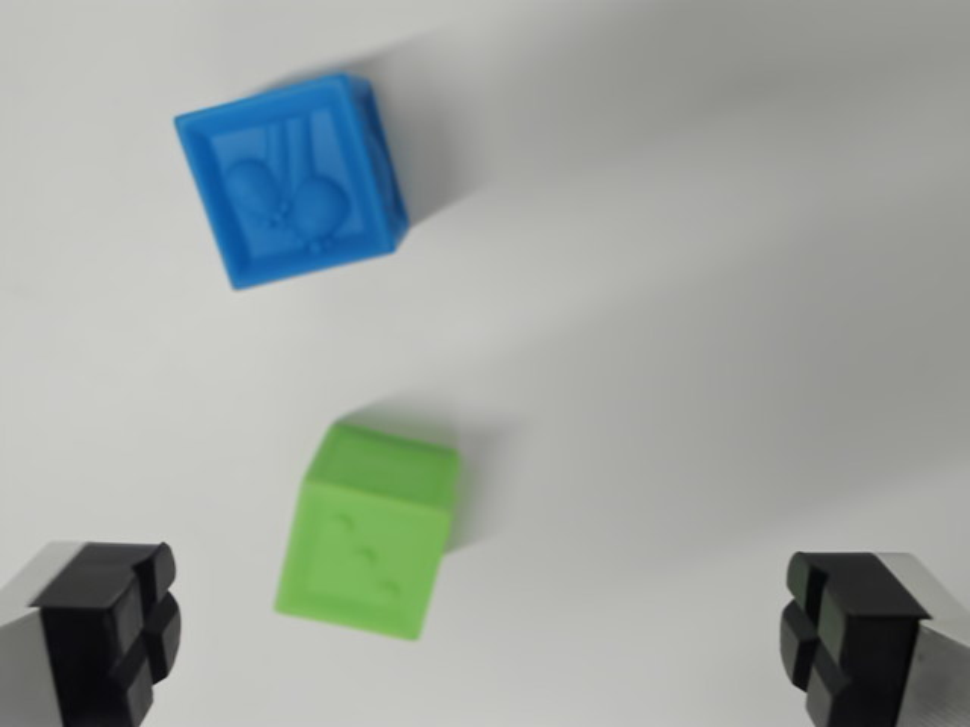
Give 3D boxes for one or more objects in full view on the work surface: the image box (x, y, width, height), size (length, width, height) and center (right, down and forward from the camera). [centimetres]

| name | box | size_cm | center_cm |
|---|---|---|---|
| blue toy block | [176, 74, 233, 214] | [5.5, 5.3, 5.1] | [-5.9, -6.2, 25.9] |
| green toy block | [276, 424, 183, 215] | [5.4, 5.2, 5.6] | [-4.2, 6.1, 29.5] |

